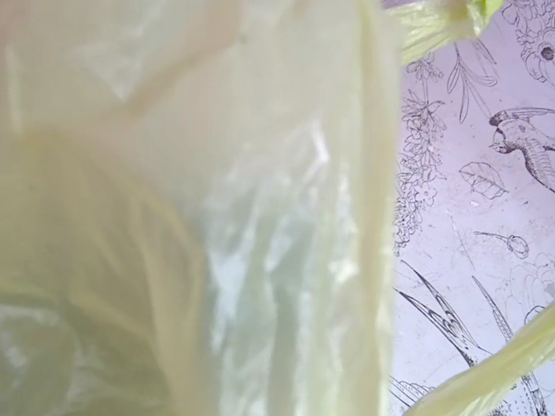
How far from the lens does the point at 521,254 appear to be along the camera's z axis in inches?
14.64

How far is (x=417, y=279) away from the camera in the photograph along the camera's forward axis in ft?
1.070

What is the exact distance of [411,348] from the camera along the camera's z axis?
0.300 meters

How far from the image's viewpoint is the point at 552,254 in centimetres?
38.4

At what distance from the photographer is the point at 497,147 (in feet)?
1.371

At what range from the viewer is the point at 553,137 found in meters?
0.452

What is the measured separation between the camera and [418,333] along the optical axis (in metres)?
0.306

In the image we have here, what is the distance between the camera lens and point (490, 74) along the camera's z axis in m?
0.460

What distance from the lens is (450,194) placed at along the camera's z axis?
37.4 cm
